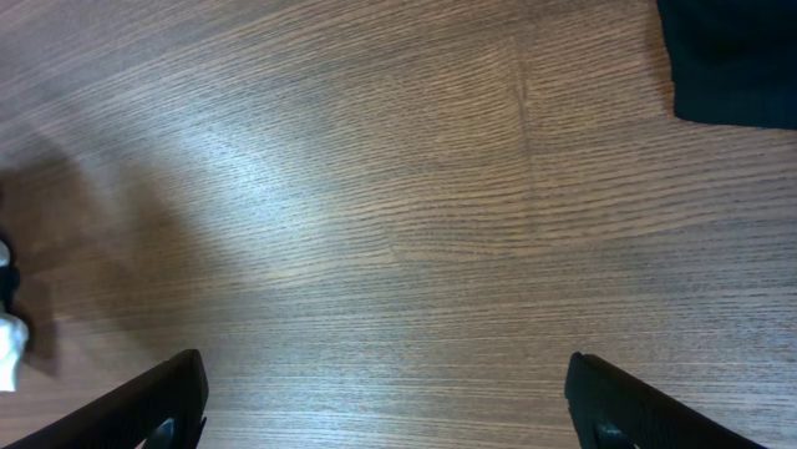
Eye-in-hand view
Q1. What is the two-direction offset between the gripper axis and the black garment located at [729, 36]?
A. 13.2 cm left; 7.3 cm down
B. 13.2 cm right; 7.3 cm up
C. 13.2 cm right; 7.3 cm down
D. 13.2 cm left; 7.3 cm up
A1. B.

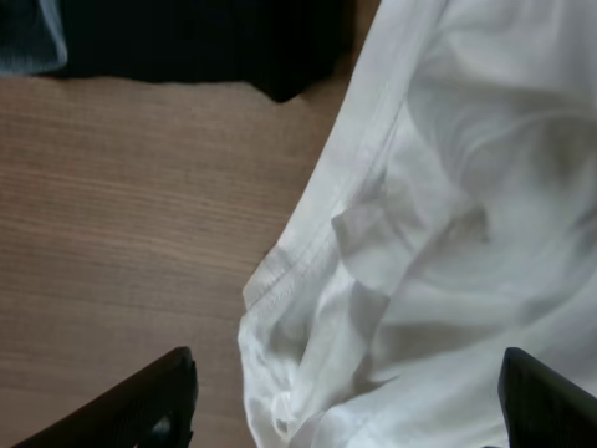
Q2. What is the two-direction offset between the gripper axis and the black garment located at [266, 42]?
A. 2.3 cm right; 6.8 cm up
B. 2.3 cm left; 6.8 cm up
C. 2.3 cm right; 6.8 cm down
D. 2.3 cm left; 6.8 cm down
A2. B.

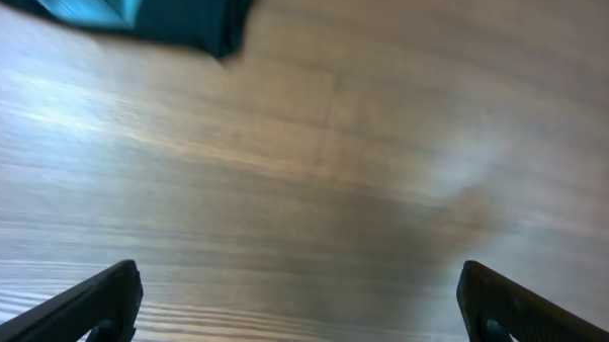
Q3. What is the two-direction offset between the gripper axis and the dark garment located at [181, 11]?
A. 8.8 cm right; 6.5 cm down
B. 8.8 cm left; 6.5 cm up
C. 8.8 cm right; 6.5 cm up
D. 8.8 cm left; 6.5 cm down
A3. B.

